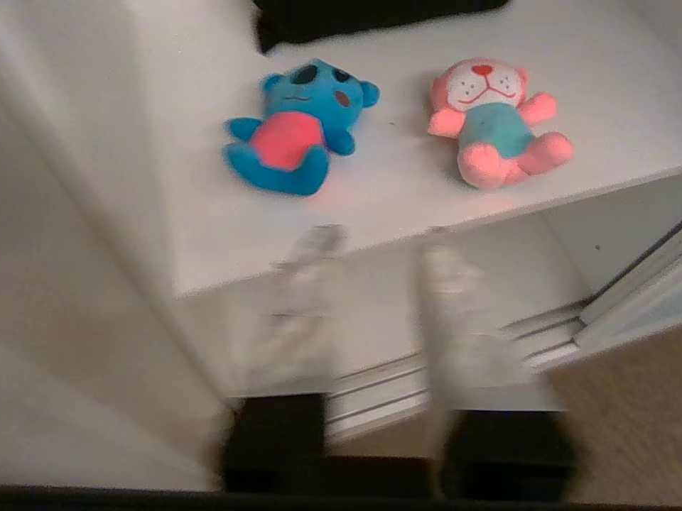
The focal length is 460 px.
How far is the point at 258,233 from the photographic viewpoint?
1.628 feet

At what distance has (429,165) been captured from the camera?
557 millimetres

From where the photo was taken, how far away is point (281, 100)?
0.513m

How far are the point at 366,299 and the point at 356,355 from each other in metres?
0.124

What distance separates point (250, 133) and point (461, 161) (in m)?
0.237

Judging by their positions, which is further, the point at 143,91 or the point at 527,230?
the point at 527,230

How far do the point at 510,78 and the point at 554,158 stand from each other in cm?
12.1

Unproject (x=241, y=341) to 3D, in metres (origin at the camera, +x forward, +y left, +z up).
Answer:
(0.895, 0.193, -0.166)

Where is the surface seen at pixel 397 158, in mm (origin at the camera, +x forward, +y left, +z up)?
(562, -67, 117)

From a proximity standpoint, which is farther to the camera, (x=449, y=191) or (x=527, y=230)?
(x=527, y=230)

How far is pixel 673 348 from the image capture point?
1038 millimetres

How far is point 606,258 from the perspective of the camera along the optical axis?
0.925 m

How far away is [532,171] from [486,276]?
1.786 ft

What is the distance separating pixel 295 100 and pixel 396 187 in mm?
147

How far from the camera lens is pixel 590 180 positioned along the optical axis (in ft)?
1.805

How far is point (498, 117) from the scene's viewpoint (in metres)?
0.501

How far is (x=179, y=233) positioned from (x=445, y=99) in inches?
13.31

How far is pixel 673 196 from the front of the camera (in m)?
0.735

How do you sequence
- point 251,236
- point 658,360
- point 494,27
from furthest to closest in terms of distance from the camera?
point 658,360
point 494,27
point 251,236

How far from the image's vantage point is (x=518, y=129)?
19.35 inches

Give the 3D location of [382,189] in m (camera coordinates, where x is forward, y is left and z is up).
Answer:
(0.535, -0.047, 0.076)

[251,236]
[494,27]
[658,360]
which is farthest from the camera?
[658,360]
